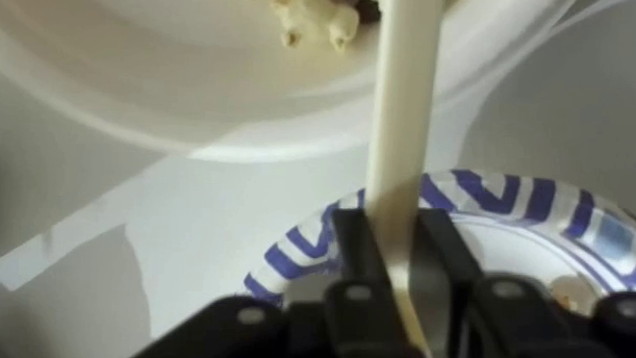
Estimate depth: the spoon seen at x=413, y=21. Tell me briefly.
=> Depth: 15.1 cm.
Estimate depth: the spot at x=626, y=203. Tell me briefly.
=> Depth: 23.9 cm.
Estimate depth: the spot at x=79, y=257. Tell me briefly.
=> Depth: 26.9 cm.
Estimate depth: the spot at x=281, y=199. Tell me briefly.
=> Depth: 25.5 cm.
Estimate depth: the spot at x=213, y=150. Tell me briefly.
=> Depth: 23.0 cm.
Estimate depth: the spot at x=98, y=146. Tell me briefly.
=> Depth: 25.6 cm.
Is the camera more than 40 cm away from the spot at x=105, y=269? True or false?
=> false
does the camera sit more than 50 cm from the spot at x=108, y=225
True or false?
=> false
